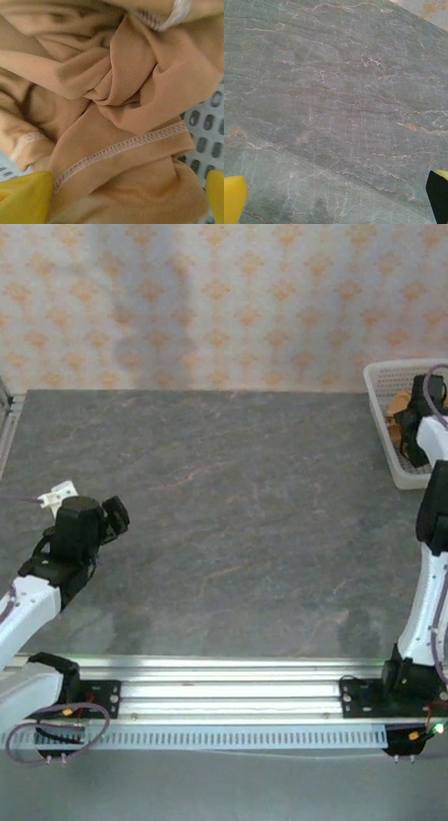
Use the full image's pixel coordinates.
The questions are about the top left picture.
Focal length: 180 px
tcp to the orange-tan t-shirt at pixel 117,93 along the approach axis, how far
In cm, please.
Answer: approximately 1.6 centimeters
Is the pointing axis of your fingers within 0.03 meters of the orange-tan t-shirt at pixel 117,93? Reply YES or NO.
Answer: NO
